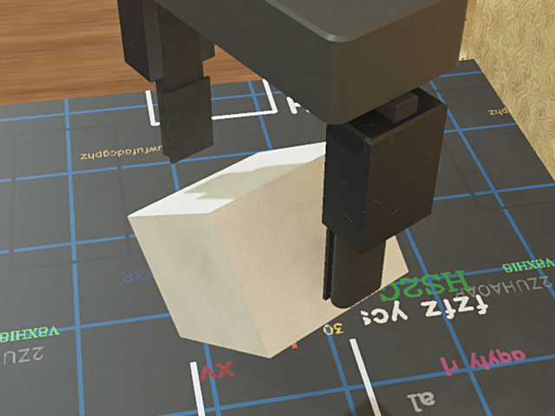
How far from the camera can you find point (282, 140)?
542 mm

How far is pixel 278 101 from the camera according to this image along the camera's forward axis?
0.571 meters

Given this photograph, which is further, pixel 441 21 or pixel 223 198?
pixel 223 198

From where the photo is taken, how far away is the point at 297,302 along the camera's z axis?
32.2 cm

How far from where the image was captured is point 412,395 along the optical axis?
15.95 inches

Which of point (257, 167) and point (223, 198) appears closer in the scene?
point (223, 198)

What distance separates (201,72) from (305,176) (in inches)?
2.60

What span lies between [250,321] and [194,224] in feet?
0.129

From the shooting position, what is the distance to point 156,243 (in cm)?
35.7

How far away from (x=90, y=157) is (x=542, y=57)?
0.264 meters

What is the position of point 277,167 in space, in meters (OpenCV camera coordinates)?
(0.000, -0.015, 0.341)

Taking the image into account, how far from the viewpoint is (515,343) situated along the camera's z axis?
42.8 centimetres

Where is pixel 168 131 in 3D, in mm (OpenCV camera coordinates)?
(-43, -30, 360)

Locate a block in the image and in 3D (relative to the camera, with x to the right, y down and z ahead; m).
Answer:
(247, 252), at (-0.010, 0.015, 0.313)

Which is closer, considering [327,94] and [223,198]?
[327,94]

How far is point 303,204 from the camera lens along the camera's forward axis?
0.324 metres

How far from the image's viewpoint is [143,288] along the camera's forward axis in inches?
17.74

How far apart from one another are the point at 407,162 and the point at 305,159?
0.076m
